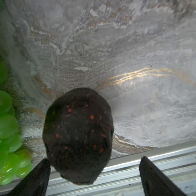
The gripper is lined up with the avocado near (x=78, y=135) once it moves 0.8 centimeters left and 4.4 centimeters up.
